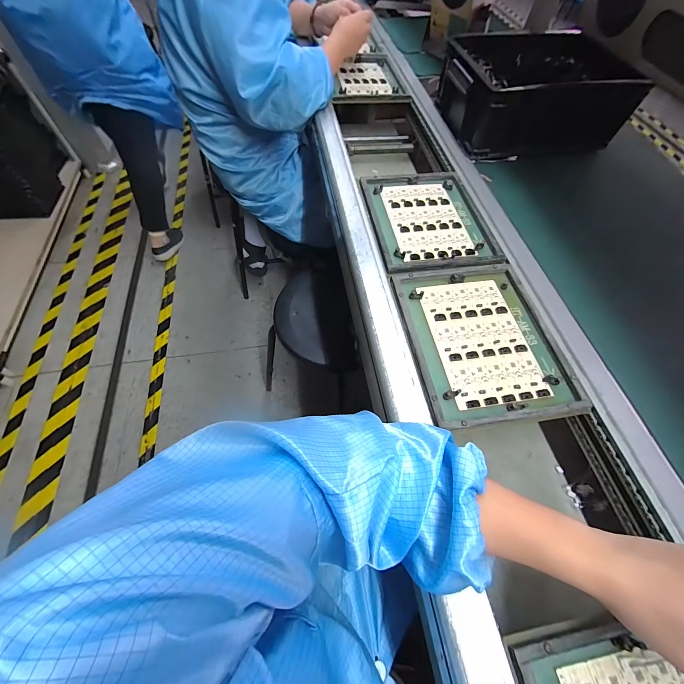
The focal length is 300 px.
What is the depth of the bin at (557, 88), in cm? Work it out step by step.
Opposite edges: (436, 94), (652, 88)
Real span ~ 47.1 cm
Span in the image = sqrt((652 - 436)**2 + (94 - 88)**2) = 216 px
Depth = focal length * real span / span in the image = 300 * 47.1 / 216 = 65.4 cm
